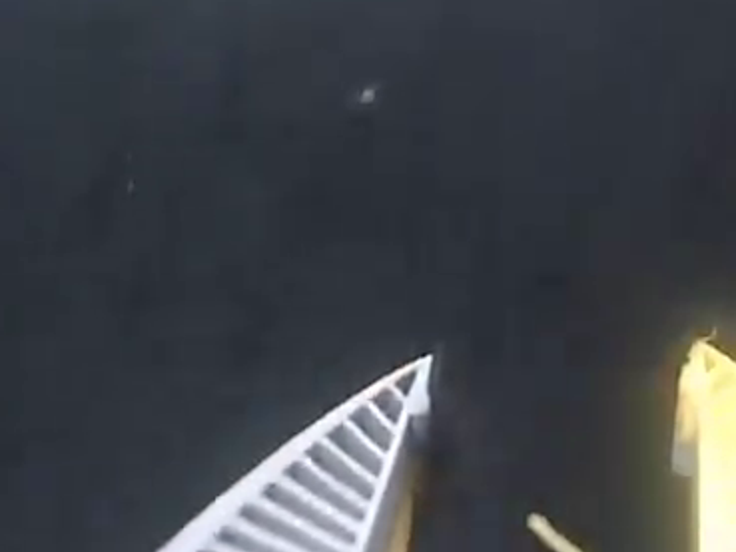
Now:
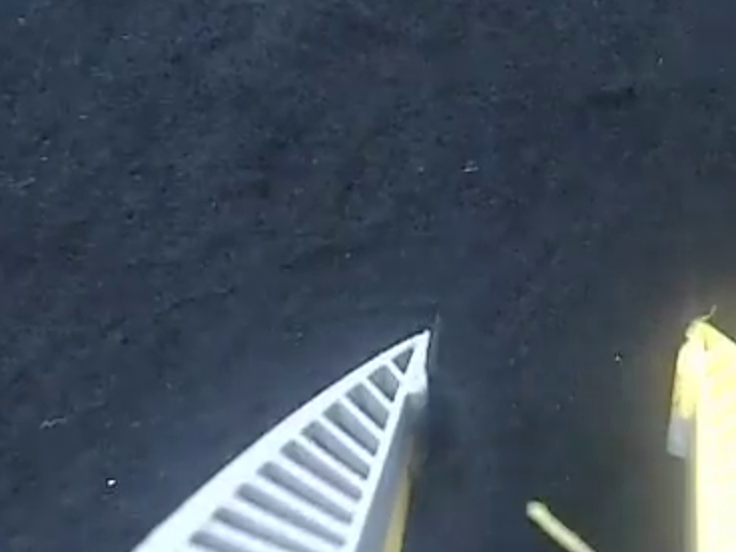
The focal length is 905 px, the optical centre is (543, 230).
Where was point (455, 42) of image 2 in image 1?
[418, 211]
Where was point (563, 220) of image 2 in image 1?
[515, 373]
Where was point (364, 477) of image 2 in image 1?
on the gripper
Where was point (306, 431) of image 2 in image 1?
on the gripper
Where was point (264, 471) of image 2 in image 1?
on the gripper
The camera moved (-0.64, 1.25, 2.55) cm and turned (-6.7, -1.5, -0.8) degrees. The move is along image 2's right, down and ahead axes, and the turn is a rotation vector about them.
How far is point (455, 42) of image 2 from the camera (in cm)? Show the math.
Match in image 1: (418, 211)
Lens distortion: small
With the camera's turn undone = (418, 211) rotated by (6.7, 1.5, 0.8) degrees = (442, 103)
Disparity in y = 103 - 42 = 61 px
Pixels from centre = 103 - 230 = -127 px
Depth = (focal length * move down - pixels from centre * move ahead) / disparity = (905 * 1.25 - (-127) * 2.55) / 61 = (1131.25 - (-323.85)) / 61 = 1455.1 / 61 = 23.9 cm
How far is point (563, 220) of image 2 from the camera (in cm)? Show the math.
Match in image 1: (515, 373)
Lens distortion: small
With the camera's turn undone = (515, 373) rotated by (6.7, 1.5, 0.8) degrees = (538, 266)
Disparity in y = 266 - 220 = 46 px
Pixels from centre = 266 - 230 = 36 px
Depth = (focal length * move down - pixels from centre * move ahead) / disparity = (905 * 1.25 - 36 * 2.55) / 46 = (1131.25 - 91.8) / 46 = 1039.45 / 46 = 22.6 cm
